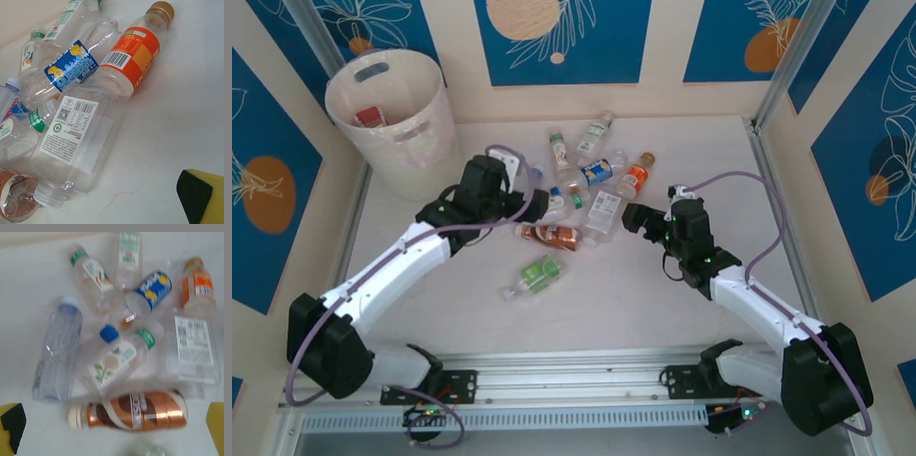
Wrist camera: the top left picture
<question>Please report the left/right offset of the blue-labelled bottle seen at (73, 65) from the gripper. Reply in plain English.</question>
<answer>Seen from the wrist camera, the blue-labelled bottle seen at (73, 65) is offset from the fingertips by 2.3 centimeters left.</answer>
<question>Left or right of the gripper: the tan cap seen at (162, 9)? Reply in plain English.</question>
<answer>To line up with the tan cap seen at (162, 9), the gripper must shift right.</answer>
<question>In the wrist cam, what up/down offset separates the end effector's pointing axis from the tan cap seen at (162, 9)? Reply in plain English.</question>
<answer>The up/down move of the end effector in its own frame that lines it up with the tan cap seen at (162, 9) is 8.7 centimeters up.</answer>
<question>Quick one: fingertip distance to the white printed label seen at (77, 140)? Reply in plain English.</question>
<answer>Measured from the fingertips, the white printed label seen at (77, 140) is 12.9 centimeters away.</answer>
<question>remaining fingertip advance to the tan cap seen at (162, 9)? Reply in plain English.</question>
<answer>The approach-axis offset between the TCP and the tan cap seen at (162, 9) is 24.0 centimeters.</answer>
